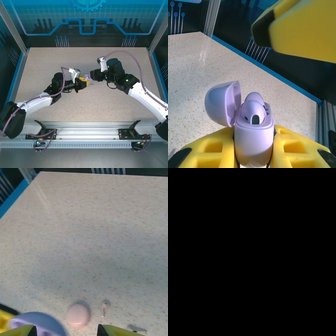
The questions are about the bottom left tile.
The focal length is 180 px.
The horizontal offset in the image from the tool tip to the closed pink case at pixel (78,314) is 26 millimeters to the right.
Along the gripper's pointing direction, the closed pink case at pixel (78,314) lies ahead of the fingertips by 211 millimeters.
